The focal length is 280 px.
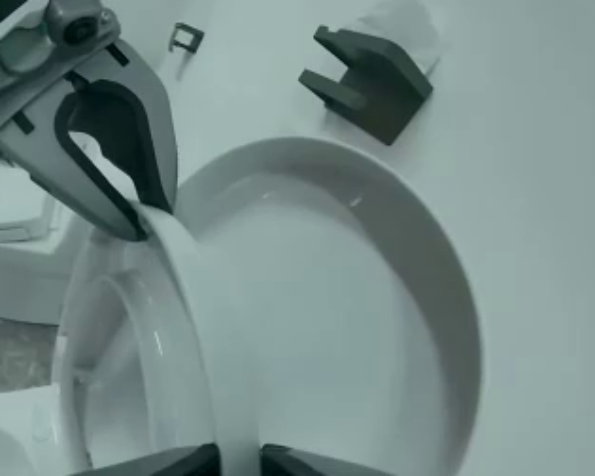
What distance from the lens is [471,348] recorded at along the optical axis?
0.395 feet

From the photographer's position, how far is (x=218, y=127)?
0.804 metres

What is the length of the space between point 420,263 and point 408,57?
11.25 inches

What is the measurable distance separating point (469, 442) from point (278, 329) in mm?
144

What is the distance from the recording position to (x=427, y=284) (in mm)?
153

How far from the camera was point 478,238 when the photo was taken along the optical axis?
11.65 inches

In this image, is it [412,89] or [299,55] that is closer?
[412,89]

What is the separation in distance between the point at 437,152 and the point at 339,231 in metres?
0.232

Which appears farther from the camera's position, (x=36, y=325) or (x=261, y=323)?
(x=36, y=325)

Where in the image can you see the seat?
(176, 322)

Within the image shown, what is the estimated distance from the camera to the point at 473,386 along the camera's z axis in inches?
4.45

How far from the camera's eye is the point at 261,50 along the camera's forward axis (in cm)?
71.4

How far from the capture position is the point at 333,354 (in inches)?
7.05

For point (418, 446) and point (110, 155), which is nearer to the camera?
point (418, 446)

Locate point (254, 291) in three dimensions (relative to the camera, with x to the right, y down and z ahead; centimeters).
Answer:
(-3.5, 4.4, 22.8)

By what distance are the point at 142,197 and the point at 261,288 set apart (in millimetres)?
113

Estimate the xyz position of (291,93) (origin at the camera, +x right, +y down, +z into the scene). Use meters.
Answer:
(-0.005, -0.298, 0.583)

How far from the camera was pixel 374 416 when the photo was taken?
15.1 cm

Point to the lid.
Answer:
[367, 306]
